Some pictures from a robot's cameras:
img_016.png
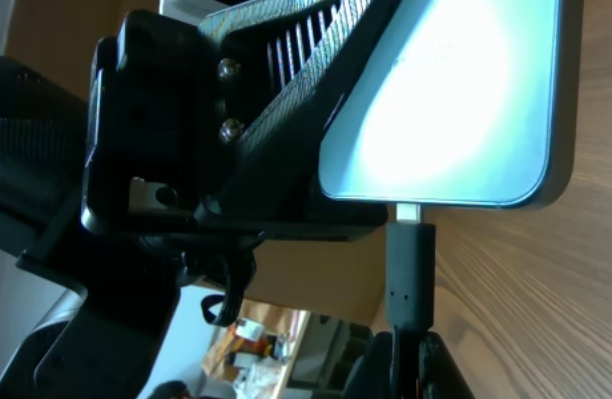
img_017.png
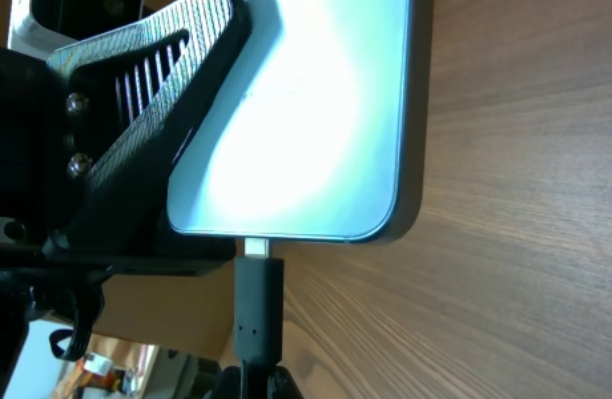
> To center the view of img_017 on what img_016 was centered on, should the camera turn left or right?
left
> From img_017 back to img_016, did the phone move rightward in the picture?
yes
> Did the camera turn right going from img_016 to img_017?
yes
